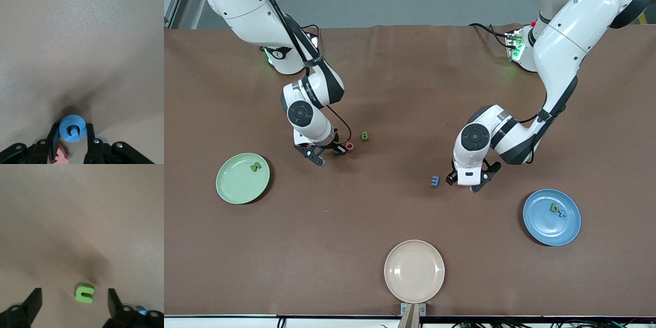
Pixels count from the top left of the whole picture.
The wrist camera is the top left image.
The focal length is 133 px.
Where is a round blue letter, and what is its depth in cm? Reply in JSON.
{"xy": [72, 128], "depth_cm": 14.6}
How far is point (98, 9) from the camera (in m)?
0.128
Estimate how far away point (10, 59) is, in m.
0.135
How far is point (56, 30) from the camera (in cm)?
13.1
